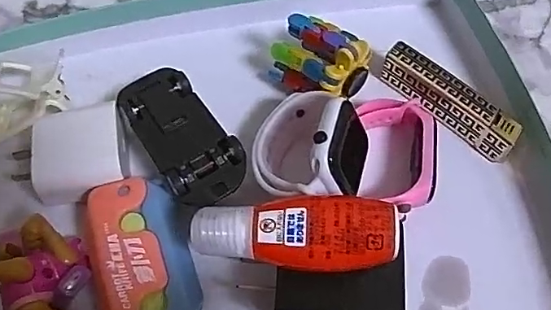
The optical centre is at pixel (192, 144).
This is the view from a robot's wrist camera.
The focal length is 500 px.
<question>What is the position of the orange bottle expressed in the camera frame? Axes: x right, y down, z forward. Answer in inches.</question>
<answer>[1.2, 0.8, 6.8]</answer>
